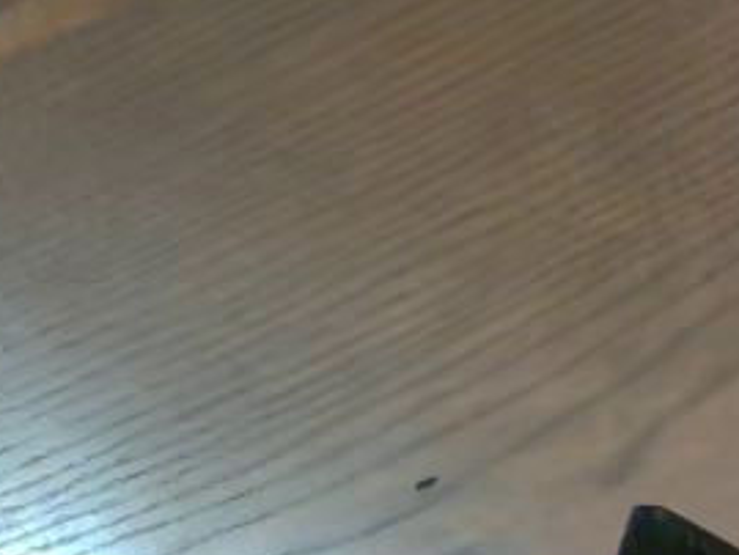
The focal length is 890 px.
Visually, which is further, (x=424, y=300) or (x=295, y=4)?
(x=424, y=300)

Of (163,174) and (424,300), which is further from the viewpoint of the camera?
(424,300)

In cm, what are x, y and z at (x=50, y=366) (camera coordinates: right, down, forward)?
(-8.8, 2.5, 23.8)

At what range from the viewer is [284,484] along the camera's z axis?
0.261 metres

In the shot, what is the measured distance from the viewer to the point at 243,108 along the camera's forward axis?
0.240m

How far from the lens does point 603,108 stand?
26.5 cm

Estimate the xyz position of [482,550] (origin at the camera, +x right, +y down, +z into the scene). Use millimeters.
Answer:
(31, 81, 279)

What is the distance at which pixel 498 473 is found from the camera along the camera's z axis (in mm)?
276

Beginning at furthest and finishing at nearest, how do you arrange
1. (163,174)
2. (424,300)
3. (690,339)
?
(690,339), (424,300), (163,174)

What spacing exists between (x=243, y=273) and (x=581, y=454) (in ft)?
0.373

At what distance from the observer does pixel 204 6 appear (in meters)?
0.232

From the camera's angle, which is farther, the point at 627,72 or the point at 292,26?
the point at 627,72

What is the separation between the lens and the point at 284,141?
244 mm

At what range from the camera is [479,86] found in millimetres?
255

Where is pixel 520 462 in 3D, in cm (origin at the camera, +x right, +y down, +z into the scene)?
(4.2, 5.4, 27.7)

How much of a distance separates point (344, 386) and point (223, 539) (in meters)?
0.057

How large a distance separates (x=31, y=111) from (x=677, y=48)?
17.8 cm

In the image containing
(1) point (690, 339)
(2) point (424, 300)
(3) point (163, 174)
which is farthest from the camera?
(1) point (690, 339)

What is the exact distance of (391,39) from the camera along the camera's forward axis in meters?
0.247

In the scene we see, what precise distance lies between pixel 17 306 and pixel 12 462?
0.045 metres

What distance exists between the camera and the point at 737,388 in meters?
0.290

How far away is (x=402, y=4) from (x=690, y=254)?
0.110m

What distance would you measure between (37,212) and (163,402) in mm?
64
